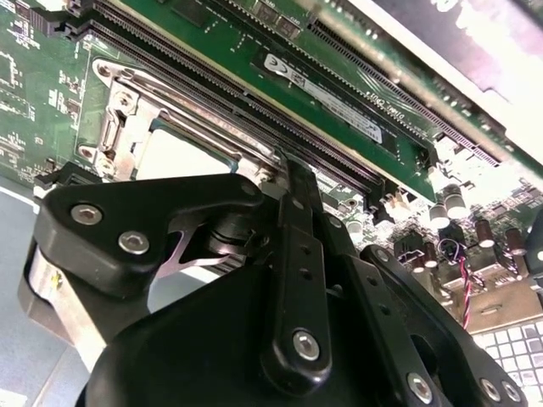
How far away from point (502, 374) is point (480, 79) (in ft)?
0.247

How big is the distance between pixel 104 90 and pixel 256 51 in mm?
78

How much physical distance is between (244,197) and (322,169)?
0.175 ft

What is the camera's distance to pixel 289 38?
114 millimetres

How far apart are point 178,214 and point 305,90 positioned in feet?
0.181

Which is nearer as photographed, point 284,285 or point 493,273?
point 284,285

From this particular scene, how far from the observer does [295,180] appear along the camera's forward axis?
134 mm

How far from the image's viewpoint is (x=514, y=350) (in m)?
0.218

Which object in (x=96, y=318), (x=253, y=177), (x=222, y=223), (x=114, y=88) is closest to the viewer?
(x=96, y=318)

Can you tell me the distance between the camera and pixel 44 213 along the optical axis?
0.069 metres

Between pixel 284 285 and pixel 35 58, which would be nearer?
pixel 284 285

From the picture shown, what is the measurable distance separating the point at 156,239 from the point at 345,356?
49 mm

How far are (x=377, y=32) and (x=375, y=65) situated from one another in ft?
0.220

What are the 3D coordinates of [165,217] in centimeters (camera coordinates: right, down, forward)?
(-2.6, 0.4, 8.4)

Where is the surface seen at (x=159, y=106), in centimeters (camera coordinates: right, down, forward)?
(-4.6, -4.0, 14.0)

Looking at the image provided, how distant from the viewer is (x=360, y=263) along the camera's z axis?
0.317ft

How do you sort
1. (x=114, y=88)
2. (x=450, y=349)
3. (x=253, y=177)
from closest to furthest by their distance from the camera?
(x=450, y=349) → (x=114, y=88) → (x=253, y=177)

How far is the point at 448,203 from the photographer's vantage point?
0.495 feet

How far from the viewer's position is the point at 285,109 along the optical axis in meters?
0.097

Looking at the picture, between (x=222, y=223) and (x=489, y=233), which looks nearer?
(x=222, y=223)

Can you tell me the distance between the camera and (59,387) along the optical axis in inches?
6.77

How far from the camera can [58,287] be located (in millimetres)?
72

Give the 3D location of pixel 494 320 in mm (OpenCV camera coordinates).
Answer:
(109, 58, 162)
